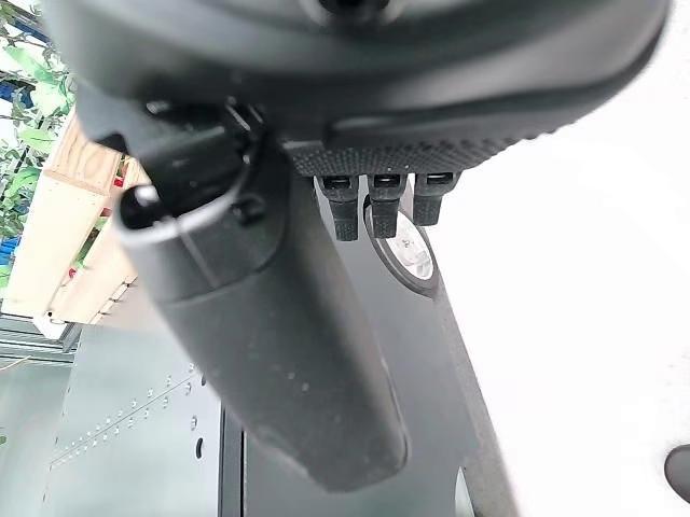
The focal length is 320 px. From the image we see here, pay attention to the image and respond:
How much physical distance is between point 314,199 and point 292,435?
0.180 feet

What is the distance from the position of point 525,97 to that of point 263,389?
7.1cm

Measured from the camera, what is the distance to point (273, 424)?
0.244ft

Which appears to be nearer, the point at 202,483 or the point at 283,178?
the point at 283,178

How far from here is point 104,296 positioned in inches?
18.34

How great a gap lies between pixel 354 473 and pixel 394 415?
18mm

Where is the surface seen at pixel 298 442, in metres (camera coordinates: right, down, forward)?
(-0.010, 0.041, 0.077)

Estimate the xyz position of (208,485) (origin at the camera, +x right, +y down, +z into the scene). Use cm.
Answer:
(-9.5, 15.4, 23.3)

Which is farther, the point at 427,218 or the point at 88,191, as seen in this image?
the point at 88,191

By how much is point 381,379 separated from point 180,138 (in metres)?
0.071

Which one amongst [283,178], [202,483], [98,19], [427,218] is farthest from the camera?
[202,483]

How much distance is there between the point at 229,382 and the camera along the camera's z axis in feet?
0.222

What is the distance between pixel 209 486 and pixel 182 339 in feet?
0.749

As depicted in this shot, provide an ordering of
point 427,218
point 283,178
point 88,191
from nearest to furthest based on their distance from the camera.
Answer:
point 283,178 < point 427,218 < point 88,191

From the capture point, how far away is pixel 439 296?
23.51 inches

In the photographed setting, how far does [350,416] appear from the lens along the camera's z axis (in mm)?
78

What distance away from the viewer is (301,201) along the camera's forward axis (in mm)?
64

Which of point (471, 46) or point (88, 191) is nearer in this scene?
point (471, 46)

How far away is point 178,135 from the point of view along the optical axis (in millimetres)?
50

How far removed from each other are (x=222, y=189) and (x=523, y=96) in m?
0.048

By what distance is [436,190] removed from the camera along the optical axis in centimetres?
12.7

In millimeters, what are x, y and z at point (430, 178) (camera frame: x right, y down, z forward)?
(33, -34, 120)

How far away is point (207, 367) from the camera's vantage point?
2.60 inches
